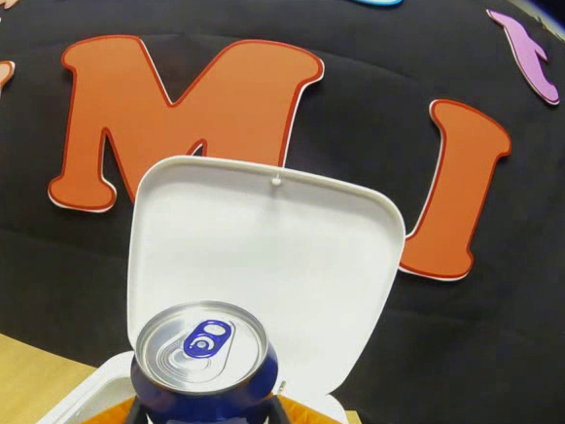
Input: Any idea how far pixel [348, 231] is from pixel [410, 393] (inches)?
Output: 19.1
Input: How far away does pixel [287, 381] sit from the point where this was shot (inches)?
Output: 7.7
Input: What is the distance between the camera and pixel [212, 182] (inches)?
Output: 7.3
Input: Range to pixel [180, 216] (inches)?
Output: 7.4
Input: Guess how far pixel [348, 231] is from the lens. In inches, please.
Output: 7.3
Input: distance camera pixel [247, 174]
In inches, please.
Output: 7.2
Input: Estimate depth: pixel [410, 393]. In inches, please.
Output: 17.9
